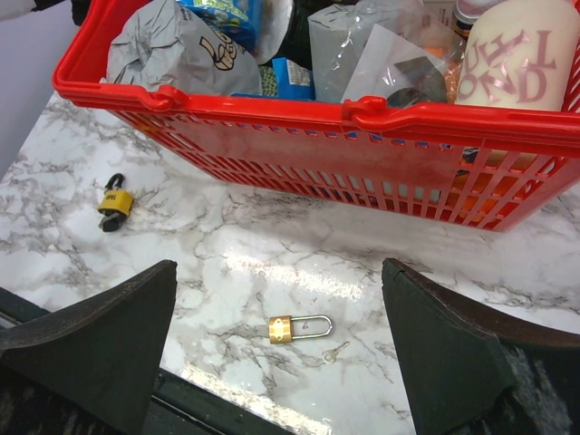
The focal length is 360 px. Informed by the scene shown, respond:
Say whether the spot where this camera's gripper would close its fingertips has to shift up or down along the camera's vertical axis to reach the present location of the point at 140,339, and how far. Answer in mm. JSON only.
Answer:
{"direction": "down", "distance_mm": 18}

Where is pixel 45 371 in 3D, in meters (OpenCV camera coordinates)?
(-0.049, 0.030, 0.070)

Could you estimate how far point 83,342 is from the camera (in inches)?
3.24

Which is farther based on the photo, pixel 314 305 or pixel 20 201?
pixel 20 201

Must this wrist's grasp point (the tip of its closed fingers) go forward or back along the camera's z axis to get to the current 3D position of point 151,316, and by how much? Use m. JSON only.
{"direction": "back", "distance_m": 0.028}

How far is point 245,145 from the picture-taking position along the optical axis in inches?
13.27

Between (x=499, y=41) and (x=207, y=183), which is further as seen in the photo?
(x=207, y=183)

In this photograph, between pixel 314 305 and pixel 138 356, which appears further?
pixel 314 305

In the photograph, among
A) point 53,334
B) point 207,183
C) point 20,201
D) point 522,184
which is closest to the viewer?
point 53,334

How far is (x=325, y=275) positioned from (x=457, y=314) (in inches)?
13.46

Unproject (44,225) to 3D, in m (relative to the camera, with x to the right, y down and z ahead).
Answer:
(-0.432, 0.010, 0.615)

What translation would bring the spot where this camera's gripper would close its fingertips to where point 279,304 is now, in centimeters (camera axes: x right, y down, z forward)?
(-0.9, 8.3, 28.0)

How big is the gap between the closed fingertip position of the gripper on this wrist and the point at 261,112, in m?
0.125

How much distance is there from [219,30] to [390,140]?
0.222 m

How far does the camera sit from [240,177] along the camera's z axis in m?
0.456

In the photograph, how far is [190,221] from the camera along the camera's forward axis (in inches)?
20.29

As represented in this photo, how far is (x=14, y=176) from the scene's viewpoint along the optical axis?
694 millimetres

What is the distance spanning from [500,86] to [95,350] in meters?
0.298

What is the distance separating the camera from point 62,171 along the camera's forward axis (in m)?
0.650

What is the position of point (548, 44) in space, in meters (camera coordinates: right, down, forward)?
(0.183, -0.125, 0.252)

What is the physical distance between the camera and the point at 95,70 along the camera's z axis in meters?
0.341

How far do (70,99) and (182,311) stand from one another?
0.921 ft

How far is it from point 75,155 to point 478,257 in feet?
2.239

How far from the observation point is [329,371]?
0.384 metres

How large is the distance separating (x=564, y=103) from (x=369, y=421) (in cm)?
33.2

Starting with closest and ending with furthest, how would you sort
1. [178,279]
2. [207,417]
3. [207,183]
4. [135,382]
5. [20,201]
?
[135,382], [207,417], [178,279], [207,183], [20,201]

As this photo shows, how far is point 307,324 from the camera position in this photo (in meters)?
0.410
